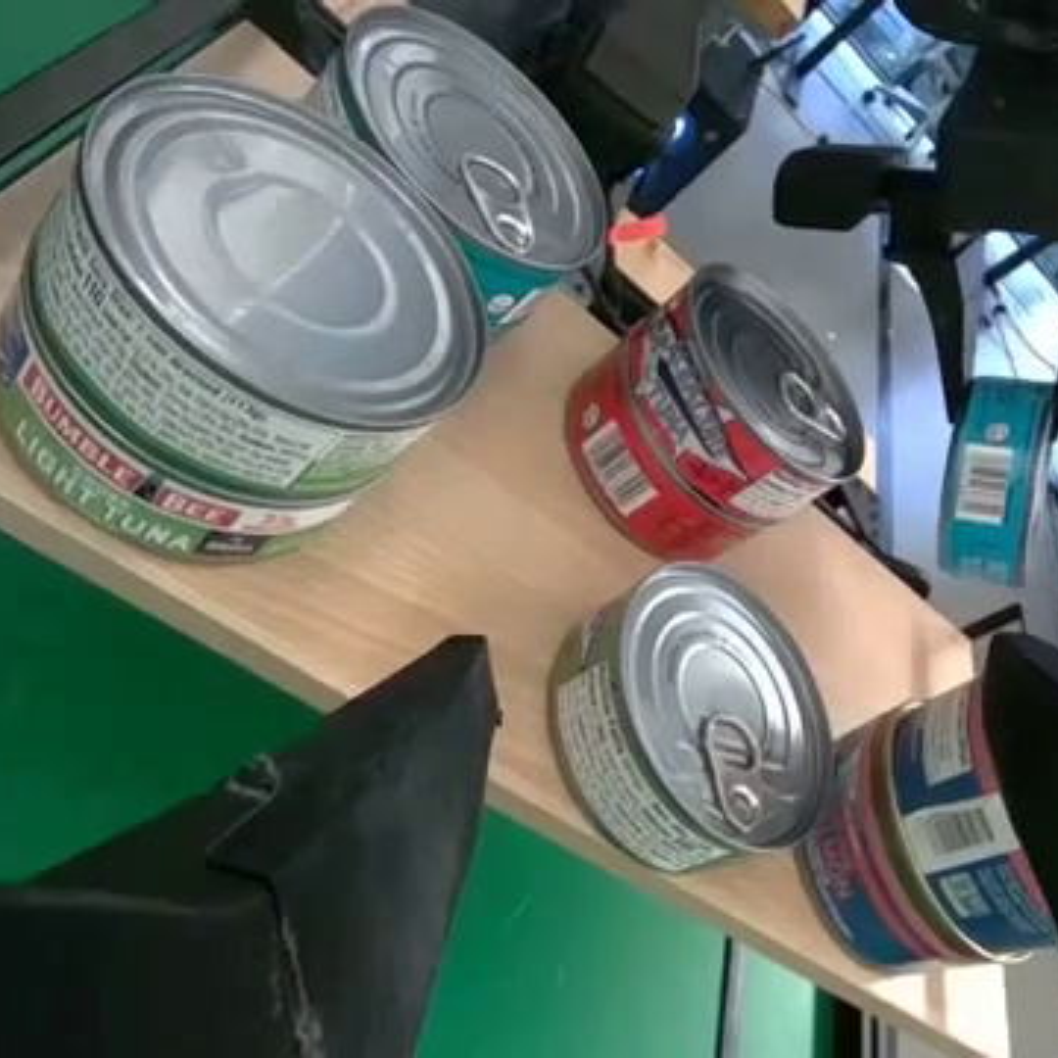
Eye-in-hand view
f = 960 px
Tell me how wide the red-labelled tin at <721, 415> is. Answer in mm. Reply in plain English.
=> Maybe 76 mm.
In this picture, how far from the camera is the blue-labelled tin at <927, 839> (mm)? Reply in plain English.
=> Looks like 276 mm.
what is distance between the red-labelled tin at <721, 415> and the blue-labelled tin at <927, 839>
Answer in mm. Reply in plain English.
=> About 138 mm.
